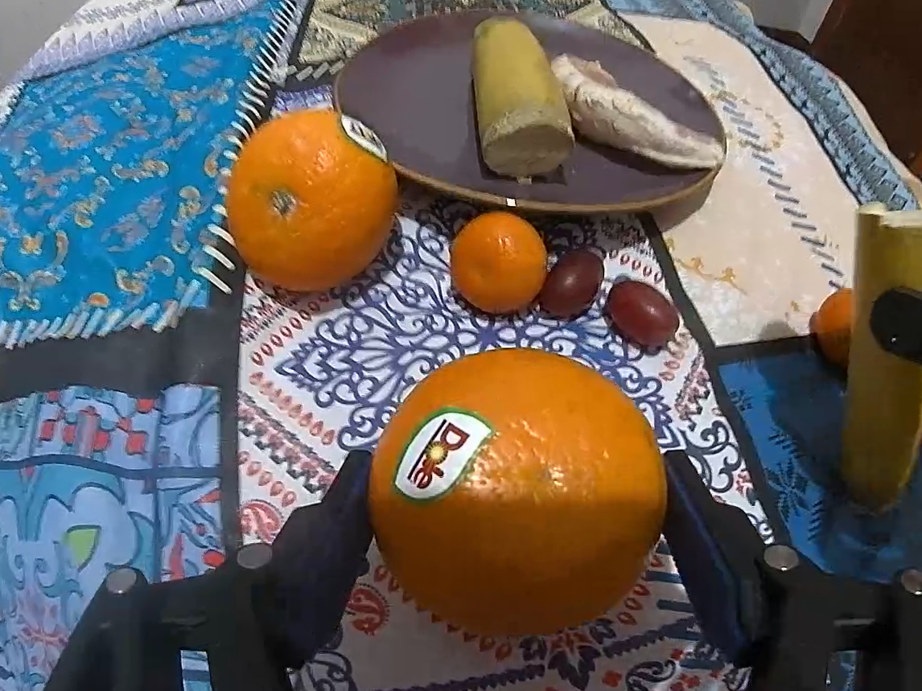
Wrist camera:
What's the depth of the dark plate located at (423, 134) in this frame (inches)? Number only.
7.9
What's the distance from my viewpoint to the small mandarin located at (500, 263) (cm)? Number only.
16.0
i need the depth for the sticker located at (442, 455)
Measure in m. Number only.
0.088
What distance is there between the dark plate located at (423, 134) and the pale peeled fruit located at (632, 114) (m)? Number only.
0.091
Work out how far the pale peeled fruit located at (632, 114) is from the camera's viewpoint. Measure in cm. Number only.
19.6
